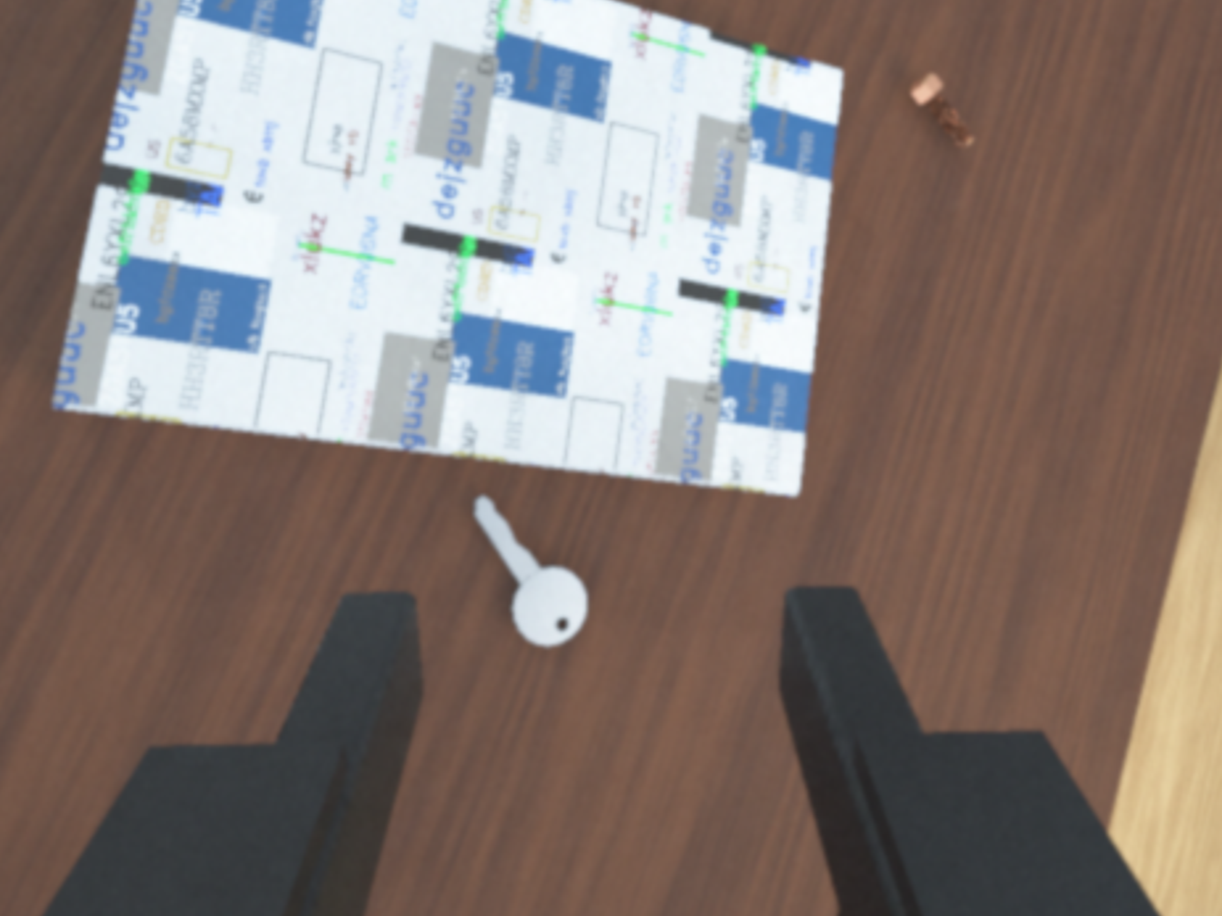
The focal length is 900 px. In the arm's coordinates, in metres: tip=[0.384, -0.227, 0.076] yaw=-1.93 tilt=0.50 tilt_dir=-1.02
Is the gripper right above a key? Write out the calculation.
Key: pixel (534, 587)
Where the gripper would land: (467, 538)
Error right in the picture ≈ 0.017 m
Error up in the picture ≈ -0.014 m
Picture right, in the arm's axes = (cos(yaw), sin(yaw)) = (cos(-1.93), sin(-1.93)) = (-0.352, -0.936)
Picture up, in the arm's axes = (-sin(yaw), cos(yaw)) = (0.936, -0.352)
Move = error right * picture right + error up * picture up = 0.017 * (-0.352, -0.936) + (-0.014) * (0.936, -0.352) = (-0.019, -0.011) m
Goal = tip + move = (0.384, -0.227) + (-0.019, -0.011) = (0.365, -0.238) m
Distance to move = sqrt((-0.019)^2 + (-0.011)^2) = 0.022 m
Lined up (within 0.02 m)? 0.022 >= 0.02, so no
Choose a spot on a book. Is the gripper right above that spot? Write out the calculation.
Book: pixel (447, 209)
Where the gripper would land: (467, 538)
Error right in the picture ≈ -0.010 m
Error up in the picture ≈ 0.085 m
Picture right, in the arm's axes = (cos(yaw), sin(yaw)) = (cos(-1.93), sin(-1.93)) = (-0.352, -0.936)
Picture up, in the arm's axes = (-sin(yaw), cos(yaw)) = (0.936, -0.352)
Move = error right * picture right + error up * picture up = -0.010 * (-0.352, -0.936) + 0.085 * (0.936, -0.352) = (0.083, -0.021) m
Goal = tip + move = (0.384, -0.227) + (0.083, -0.021) = (0.467, -0.248) m
Distance to move = sqrt(0.083^2 + (-0.021)^2) = 0.086 m
Lined up (within 0.02 m)? 0.086 >= 0.02, so no
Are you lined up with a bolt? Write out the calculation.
Bolt: pixel (940, 109)
Where the gripper would land: (467, 538)
Error right in the picture ≈ 0.158 m
Error up in the picture ≈ 0.134 m
Picture right, in the arm's axes = (cos(yaw), sin(yaw)) = (cos(-1.93), sin(-1.93)) = (-0.352, -0.936)
Picture up, in the arm's axes = (-sin(yaw), cos(yaw)) = (0.936, -0.352)
Move = error right * picture right + error up * picture up = 0.158 * (-0.352, -0.936) + 0.134 * (0.936, -0.352) = (0.070, -0.195) m
Goal = tip + move = (0.384, -0.227) + (0.070, -0.195) = (0.454, -0.422) m
Distance to move = sqrt(0.070^2 + (-0.195)^2) = 0.207 m
Lined up (within 0.02 m)? 0.207 >= 0.02, so no
